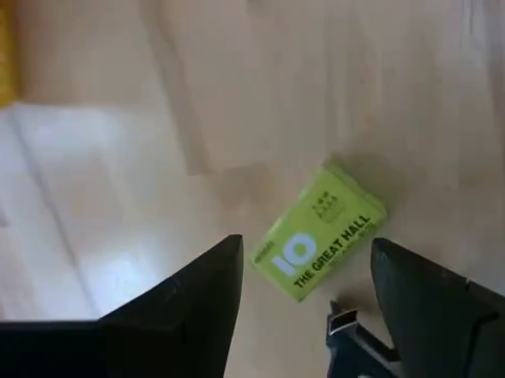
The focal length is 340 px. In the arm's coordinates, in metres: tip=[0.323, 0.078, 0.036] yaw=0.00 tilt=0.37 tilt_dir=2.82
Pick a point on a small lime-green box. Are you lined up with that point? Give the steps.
Small lime-green box: pixel (321, 231)
Where the gripper would land: (332, 217)
Gap right in the picture ≈ -0.005 m
Gap up in the picture ≈ -0.007 m
Picture right, in the arm's axes = (cos(yaw), sin(yaw)) = (cos(0.00), sin(0.00)) = (1.000, 0.000)
Picture up, in the arm's axes = (-sin(yaw), cos(yaw)) = (0.000, 1.000)
Move = gap right * picture right + gap up * picture up = -0.005 * (1.000, 0.000) + (-0.007) * (0.000, 1.000) = (-0.005, -0.007) m
New position = tip + move = (0.323, 0.078) + (-0.005, -0.007) = (0.318, 0.071) m
Distance to move = sqrt((-0.005)^2 + (-0.007)^2) = 0.009 m
Lined up (within 0.02 m)? 0.009 < 0.02, so yes
